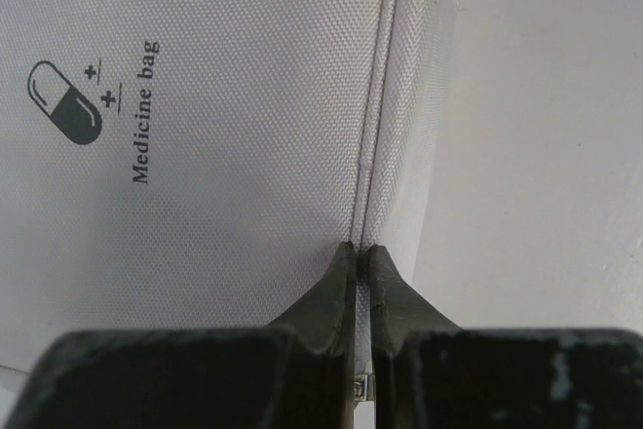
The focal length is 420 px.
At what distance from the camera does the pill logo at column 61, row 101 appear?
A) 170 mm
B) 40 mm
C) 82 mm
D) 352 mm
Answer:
A
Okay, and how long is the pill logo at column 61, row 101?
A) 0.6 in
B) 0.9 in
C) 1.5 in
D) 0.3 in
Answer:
C
